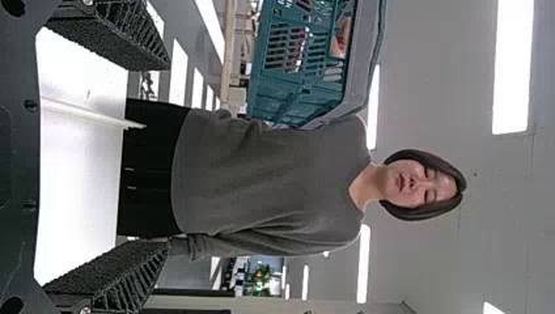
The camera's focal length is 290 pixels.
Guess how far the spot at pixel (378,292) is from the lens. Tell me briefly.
The distance from the camera to the spot at pixel (378,292) is 363.2 centimeters.
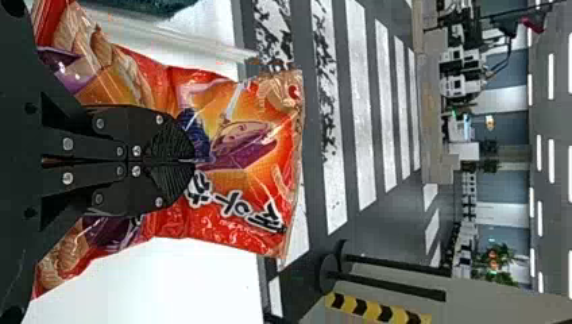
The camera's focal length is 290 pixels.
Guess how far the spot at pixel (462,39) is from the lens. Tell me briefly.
The distance from the camera to the spot at pixel (462,39) is 738.7 centimeters.
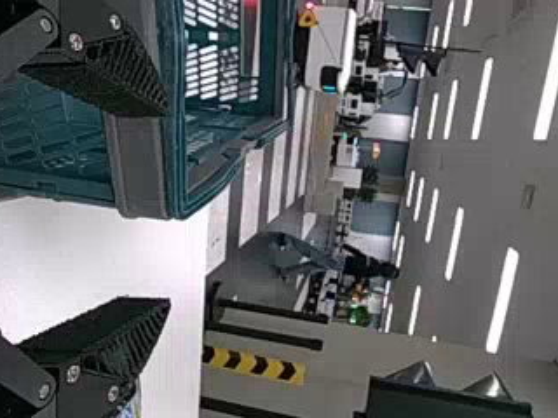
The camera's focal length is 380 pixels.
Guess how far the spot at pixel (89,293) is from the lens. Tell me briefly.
The distance from the camera to the spot at pixel (89,293) is 41.1 centimeters.
